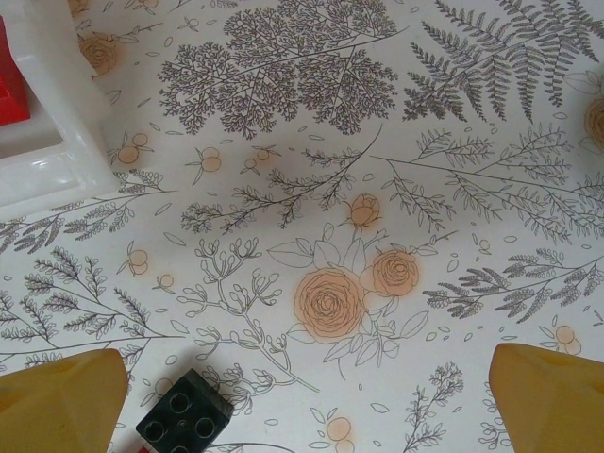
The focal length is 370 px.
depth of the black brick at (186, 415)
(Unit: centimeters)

17.0 centimeters

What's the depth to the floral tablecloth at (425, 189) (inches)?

8.6 inches

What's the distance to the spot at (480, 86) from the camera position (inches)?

9.2 inches

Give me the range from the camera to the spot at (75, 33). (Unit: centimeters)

21.8 centimeters

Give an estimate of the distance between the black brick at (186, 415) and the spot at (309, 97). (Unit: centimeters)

18.5 centimeters

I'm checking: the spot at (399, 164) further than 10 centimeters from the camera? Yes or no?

Yes

